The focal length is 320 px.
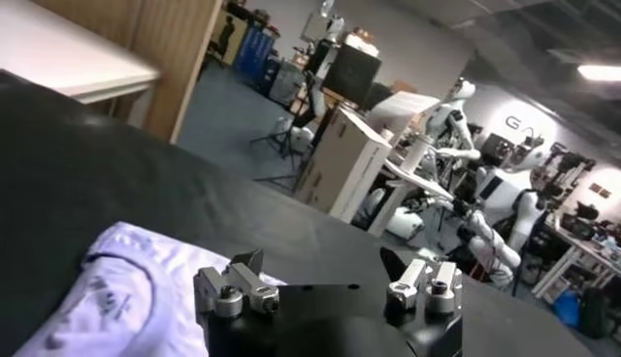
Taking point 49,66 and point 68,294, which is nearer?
point 68,294

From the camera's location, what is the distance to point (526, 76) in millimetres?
6215

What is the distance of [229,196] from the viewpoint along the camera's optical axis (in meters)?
0.509

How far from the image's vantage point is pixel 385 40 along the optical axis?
6.547 m

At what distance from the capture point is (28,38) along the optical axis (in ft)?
2.331

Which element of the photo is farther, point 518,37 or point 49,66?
point 518,37

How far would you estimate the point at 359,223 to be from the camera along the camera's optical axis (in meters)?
2.703

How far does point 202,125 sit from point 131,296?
317.5cm

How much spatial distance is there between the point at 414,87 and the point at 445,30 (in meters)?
1.228

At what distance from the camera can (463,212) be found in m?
1.678

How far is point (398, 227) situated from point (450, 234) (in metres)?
1.497

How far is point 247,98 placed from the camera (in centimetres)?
536.7

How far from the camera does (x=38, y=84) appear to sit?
52.7 cm

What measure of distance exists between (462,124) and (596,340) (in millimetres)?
2477

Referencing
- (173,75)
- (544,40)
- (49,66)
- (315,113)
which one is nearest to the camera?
(49,66)

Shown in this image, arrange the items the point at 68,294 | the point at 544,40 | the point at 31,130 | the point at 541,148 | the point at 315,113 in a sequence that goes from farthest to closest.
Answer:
the point at 544,40 → the point at 315,113 → the point at 541,148 → the point at 31,130 → the point at 68,294

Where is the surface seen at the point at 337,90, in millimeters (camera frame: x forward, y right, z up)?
(2205, 182, 614)

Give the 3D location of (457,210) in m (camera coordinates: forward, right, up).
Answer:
(1.690, 0.780, -0.167)

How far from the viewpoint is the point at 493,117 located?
252.95 inches

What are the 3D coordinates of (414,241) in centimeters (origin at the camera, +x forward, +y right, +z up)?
(320.4, 104.7, -61.9)

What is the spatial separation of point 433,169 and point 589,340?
2.192 meters

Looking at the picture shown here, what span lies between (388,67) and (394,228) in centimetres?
475.1

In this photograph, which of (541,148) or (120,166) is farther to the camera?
(541,148)
